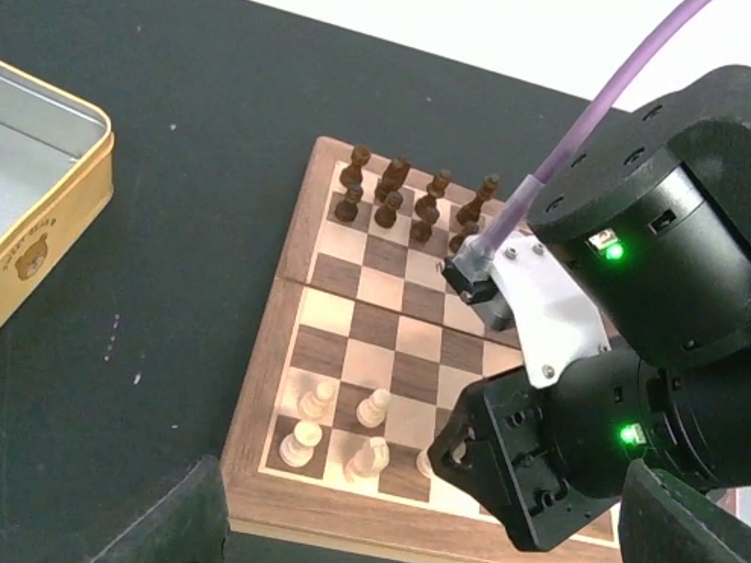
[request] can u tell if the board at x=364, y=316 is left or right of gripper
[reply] Left
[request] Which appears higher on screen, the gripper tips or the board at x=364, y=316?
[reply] The board at x=364, y=316
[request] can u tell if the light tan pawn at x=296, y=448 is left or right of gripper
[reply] Left
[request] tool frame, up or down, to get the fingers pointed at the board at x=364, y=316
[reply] Down
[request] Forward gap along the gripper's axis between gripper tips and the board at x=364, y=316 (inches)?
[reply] 10.3 in
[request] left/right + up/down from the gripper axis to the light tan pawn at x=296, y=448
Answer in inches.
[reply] Left: 2.6 in, then down: 5.1 in
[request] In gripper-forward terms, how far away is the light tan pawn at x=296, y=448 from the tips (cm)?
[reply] 16.5 cm
